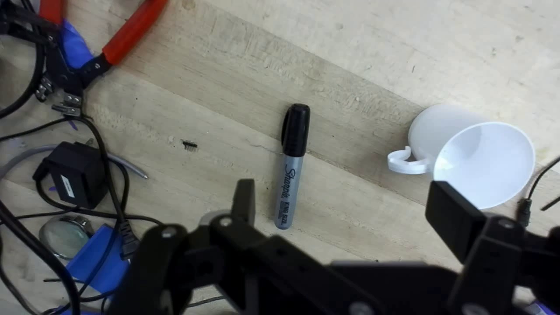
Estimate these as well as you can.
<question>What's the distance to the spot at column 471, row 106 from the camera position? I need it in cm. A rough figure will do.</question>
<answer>About 31 centimetres.</answer>
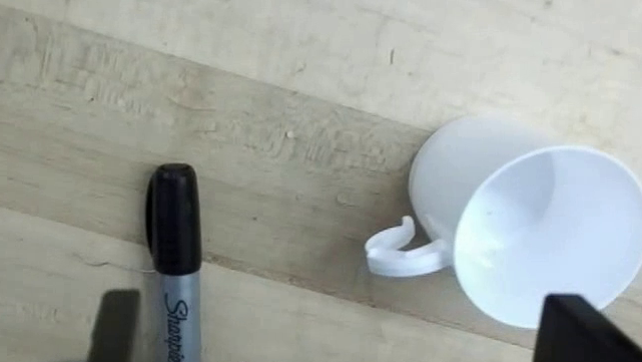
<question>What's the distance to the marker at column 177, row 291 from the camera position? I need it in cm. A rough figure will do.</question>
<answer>About 34 centimetres.</answer>
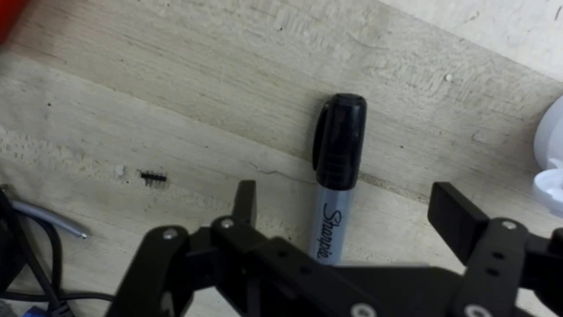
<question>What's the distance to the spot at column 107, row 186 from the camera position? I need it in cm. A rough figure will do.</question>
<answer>About 21 centimetres.</answer>
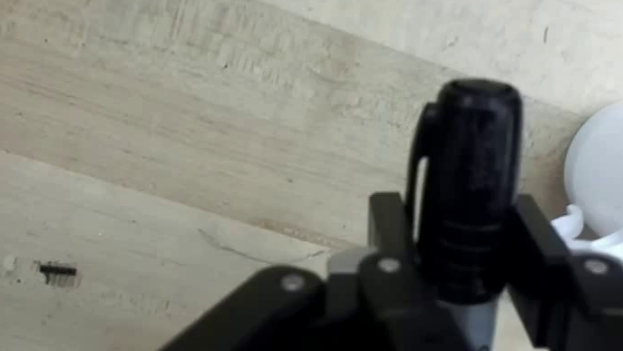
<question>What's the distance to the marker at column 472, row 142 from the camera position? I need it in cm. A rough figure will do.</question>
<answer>About 14 centimetres.</answer>
